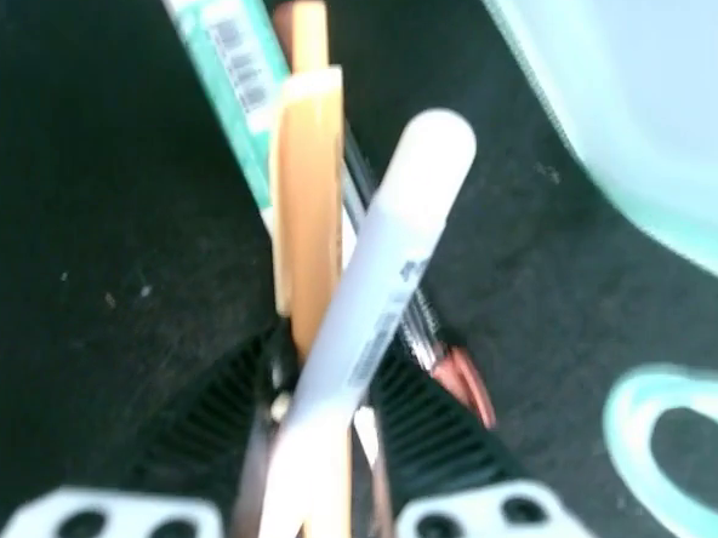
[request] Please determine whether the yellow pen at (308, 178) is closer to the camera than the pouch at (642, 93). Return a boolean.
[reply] True
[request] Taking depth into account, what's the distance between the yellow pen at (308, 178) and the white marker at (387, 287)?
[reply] 31 millimeters.
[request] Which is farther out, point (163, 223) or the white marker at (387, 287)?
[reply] Point (163, 223).
